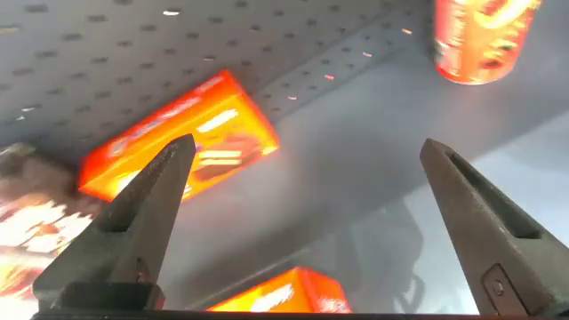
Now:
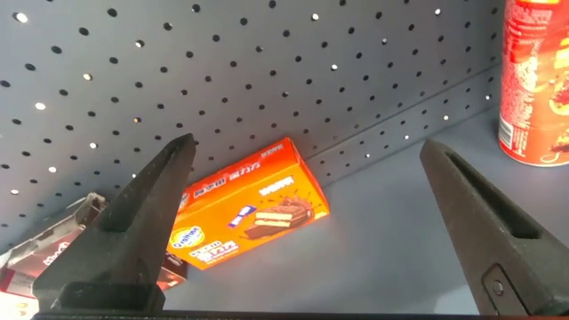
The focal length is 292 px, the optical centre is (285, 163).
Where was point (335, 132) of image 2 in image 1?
[278, 63]
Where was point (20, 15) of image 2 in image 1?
out of view
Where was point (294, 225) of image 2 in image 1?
[245, 162]
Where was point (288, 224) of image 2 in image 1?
[238, 161]
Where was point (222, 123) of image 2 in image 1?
[152, 55]
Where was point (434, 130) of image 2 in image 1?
[378, 58]
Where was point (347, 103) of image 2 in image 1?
[286, 29]
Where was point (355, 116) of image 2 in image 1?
[296, 44]
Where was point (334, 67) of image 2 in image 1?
out of view
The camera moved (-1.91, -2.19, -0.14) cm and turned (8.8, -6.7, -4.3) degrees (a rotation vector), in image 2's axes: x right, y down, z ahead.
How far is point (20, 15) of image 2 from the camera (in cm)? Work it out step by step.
Same point in image 1: out of view, so can't triangulate
Estimated depth ≈ 18.1 cm
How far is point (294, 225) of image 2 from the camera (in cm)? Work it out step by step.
Same point in image 1: (245, 162)
Lens distortion: small
Corrected for the turn = (245, 162) rotated by (-8.8, 6.7, 4.3) degrees = (278, 205)
Shift in y = 205 − 225 = -20 px
Pixels from centre = 205 − 163 = 42 px
Depth = (focal length × move down − pixels from centre × move ahead) ÷ shift = (292 × (-2.19) − 42 × (-0.14)) ÷ (-20) = (-639.48 − (-5.88)) ÷ (-20) = -633.6 ÷ (-20) = 31.7 cm
